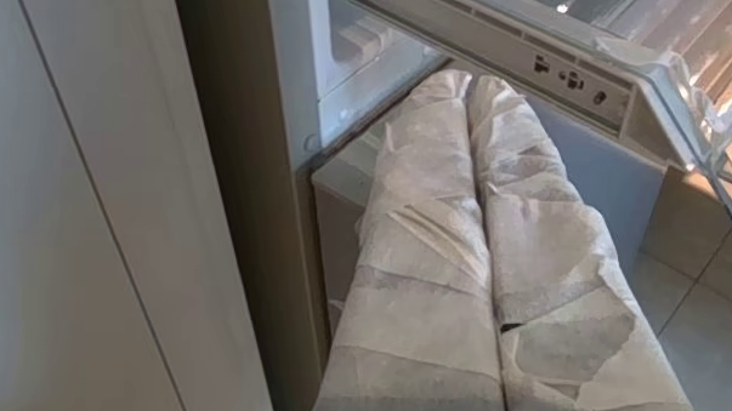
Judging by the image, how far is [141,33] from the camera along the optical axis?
0.365 m

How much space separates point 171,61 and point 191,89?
24 mm

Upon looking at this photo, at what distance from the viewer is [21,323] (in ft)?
1.318

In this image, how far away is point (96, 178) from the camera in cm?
39.1

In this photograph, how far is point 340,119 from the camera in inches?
19.57

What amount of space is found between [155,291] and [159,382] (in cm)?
8.3

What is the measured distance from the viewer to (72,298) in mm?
421

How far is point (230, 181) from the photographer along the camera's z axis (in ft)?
1.677

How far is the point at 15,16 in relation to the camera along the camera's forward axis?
30.7 cm

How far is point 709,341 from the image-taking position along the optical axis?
133.8cm

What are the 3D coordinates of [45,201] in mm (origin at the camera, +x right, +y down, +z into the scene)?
(-147, -2, 371)

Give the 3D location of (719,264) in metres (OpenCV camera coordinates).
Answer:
(0.646, 0.108, 1.439)

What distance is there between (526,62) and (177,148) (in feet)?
0.626

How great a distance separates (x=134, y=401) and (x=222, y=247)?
11.2 cm

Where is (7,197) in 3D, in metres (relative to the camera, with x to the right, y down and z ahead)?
(-0.156, -0.004, 0.353)

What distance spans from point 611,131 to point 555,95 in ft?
0.115

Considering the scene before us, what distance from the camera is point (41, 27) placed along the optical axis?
1.053ft
